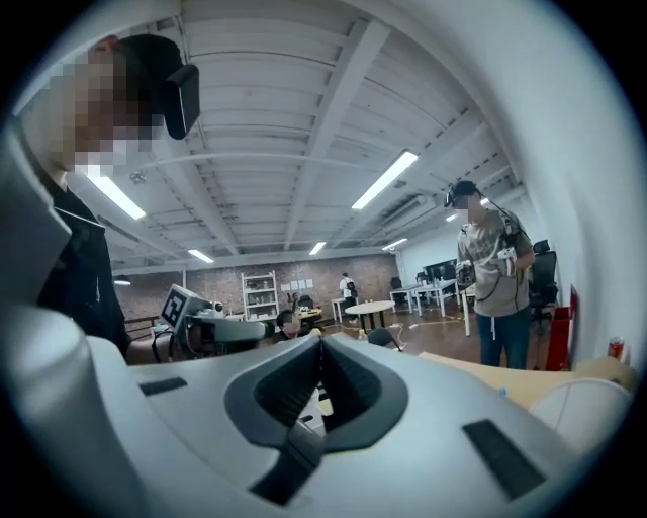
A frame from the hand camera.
How far do you reckon the spot at pixel (402, 254) is from the spot at pixel (401, 275), in meters?
0.79 metres.
What's the additional depth of the spot at pixel (371, 274) compared with the spot at pixel (249, 191), in meters?
2.77 metres.
Can you tell if the spot at pixel (402, 254) is more than 2.6 metres away from the camera? Reply YES or NO.
YES.
